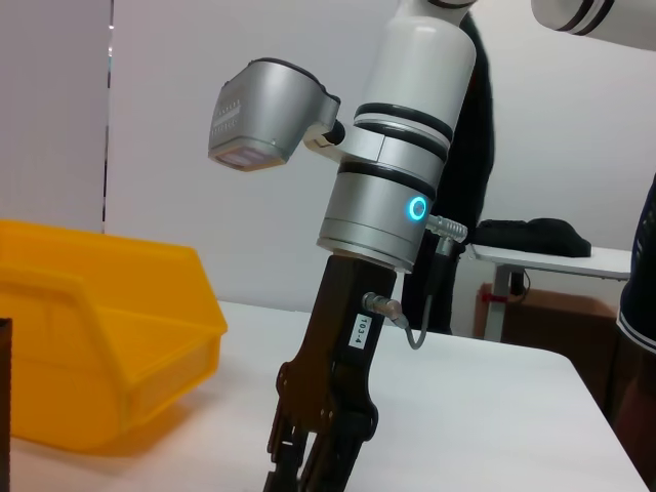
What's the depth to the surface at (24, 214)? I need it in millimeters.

700 millimeters.

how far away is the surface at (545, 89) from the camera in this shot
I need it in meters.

2.665 meters.

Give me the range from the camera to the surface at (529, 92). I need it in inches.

105.4 inches.

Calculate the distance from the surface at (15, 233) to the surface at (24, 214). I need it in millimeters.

174 millimeters.

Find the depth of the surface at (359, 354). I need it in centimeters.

34.2 centimeters.

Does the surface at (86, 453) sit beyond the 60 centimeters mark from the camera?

No.

